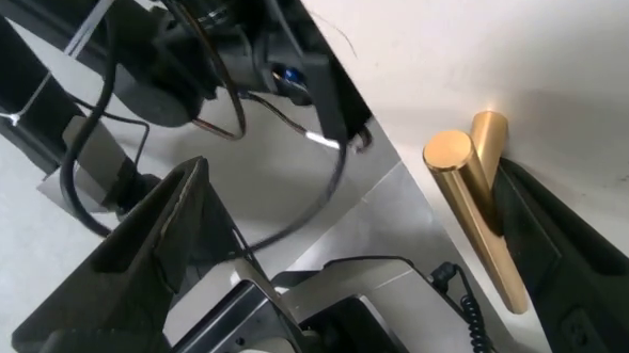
Find the real distance, not the image one, between point <389, 271> and point <319, 301>.
194 millimeters.

Compute the depth of point <417, 321> in camera coordinates.
868 millimeters.

For this image, determine the depth of point <319, 301>.
900 millimeters.

Can you tell how far point <391, 302> is from the camera?
898 millimeters.

Between point <417, 321> and point <405, 278>, how far is it?
107 millimeters.

Estimate the camera's range to point <405, 277>.
886 millimeters.

In this image, is point <405, 278> over 2000 millimeters away from the camera? True or false?
False.

